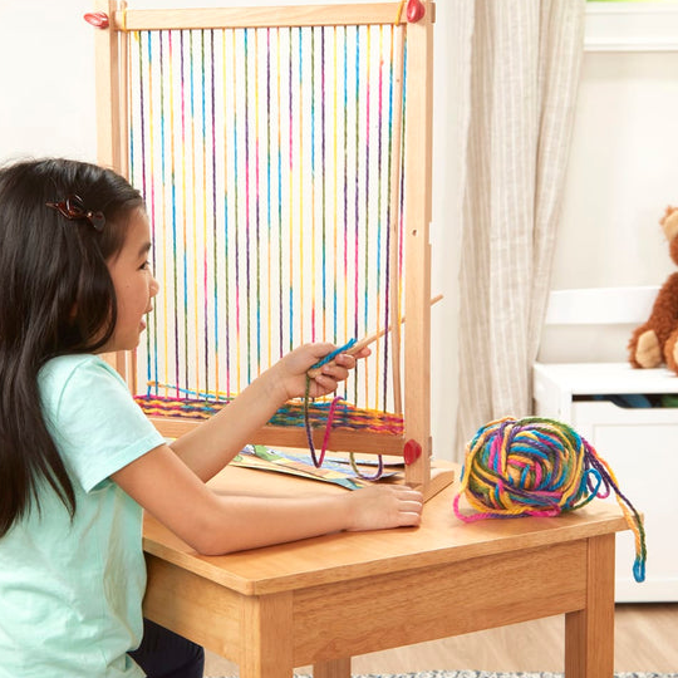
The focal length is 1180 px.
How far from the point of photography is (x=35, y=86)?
117 inches

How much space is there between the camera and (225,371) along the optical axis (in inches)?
61.0

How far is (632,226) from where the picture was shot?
3.07 metres

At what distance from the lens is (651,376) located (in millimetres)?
2798

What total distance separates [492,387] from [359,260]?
155 centimetres

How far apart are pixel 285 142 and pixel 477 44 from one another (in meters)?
1.58

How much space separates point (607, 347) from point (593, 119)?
1.93 ft

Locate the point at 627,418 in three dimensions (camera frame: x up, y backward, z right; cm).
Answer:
(-18, -264, 65)

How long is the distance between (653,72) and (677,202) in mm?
339

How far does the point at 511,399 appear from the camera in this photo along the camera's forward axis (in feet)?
9.62

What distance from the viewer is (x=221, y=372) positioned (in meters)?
1.55

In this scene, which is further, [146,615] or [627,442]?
[627,442]

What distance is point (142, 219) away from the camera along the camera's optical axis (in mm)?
1297

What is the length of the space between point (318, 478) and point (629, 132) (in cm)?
190

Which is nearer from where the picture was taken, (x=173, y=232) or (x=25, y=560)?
(x=25, y=560)

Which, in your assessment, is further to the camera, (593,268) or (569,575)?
(593,268)

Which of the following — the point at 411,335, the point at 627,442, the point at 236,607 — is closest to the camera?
the point at 236,607

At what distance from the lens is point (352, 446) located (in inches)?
56.4

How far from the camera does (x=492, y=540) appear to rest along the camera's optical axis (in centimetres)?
120

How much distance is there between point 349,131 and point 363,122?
0.08ft

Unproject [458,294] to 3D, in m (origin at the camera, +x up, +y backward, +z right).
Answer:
(0.11, -3.02, 0.31)

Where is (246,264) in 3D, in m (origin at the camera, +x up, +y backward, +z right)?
(0.10, -1.52, -0.12)

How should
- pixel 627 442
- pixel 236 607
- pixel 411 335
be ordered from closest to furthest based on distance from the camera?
pixel 236 607 → pixel 411 335 → pixel 627 442
